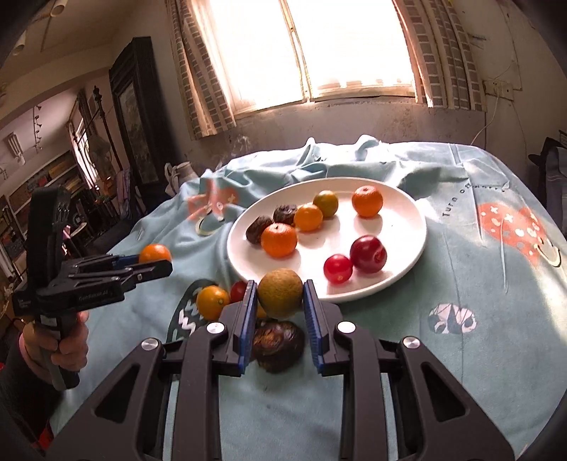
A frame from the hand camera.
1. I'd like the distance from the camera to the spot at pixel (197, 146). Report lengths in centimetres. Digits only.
143.2
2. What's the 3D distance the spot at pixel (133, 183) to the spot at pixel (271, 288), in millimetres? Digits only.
2102
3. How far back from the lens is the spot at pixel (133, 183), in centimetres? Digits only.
164.5
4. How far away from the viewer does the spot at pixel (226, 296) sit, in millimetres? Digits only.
212
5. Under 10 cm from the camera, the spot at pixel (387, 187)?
no
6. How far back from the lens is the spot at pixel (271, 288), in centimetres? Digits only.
11.4
